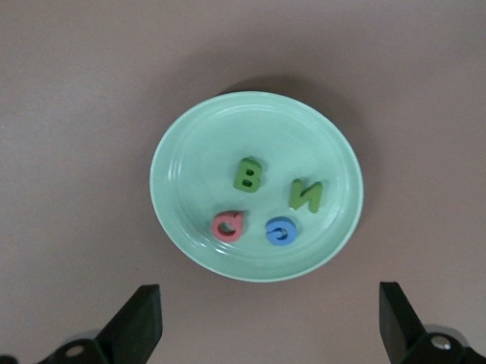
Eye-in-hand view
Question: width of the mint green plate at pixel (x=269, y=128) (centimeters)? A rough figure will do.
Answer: Probably around 20 centimeters.

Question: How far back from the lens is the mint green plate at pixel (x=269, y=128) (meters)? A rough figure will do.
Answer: Approximately 0.34 meters.

